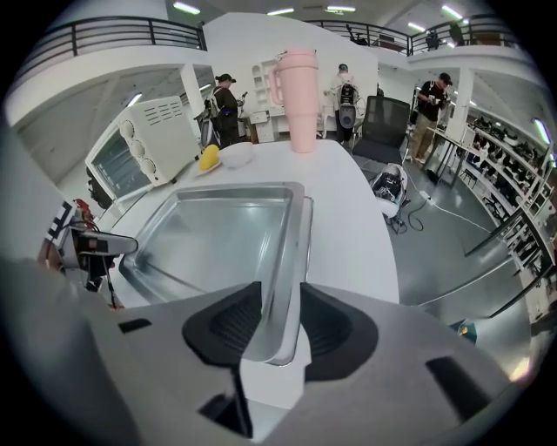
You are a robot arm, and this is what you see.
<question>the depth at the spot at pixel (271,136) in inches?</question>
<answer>Estimated at 116.3 inches.</answer>
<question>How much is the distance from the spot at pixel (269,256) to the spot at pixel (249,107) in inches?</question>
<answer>153.3 inches or so.</answer>
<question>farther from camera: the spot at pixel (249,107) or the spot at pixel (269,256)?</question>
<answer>I'd go with the spot at pixel (249,107).</answer>
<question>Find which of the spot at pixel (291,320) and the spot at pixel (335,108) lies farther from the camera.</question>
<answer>My answer is the spot at pixel (335,108).</answer>
